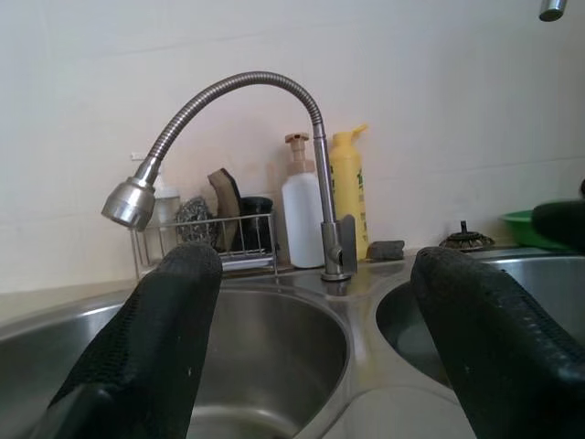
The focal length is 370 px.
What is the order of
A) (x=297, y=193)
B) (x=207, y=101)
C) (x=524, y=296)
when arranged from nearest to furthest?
(x=524, y=296), (x=207, y=101), (x=297, y=193)

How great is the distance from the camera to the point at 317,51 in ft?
1.840

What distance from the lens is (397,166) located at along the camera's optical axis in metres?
0.578

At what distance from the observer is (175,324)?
66 mm

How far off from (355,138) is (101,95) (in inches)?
15.38

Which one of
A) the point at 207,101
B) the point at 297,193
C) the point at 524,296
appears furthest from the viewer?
the point at 297,193

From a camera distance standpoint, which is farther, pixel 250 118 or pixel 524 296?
pixel 250 118

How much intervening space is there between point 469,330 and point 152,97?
23.23 inches

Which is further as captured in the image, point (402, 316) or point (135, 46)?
point (135, 46)

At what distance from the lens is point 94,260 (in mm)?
586

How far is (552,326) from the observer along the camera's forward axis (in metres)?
0.061

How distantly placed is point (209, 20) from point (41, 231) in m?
0.416

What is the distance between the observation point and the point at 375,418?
0.661 ft

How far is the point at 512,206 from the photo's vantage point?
1.934ft

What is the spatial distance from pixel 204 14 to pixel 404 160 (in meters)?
0.373

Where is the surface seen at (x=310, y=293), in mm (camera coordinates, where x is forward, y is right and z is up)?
(442, 17, -87)

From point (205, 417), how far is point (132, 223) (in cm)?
27.7

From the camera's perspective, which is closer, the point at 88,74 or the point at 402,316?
the point at 402,316

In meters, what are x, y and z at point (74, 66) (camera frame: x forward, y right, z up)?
(0.563, -0.335, 0.231)

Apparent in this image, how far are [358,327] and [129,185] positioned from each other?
0.239m

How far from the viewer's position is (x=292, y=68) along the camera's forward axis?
563 millimetres

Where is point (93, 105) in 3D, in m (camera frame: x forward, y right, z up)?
(0.567, -0.308, 0.172)

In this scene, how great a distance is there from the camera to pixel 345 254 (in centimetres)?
45.6
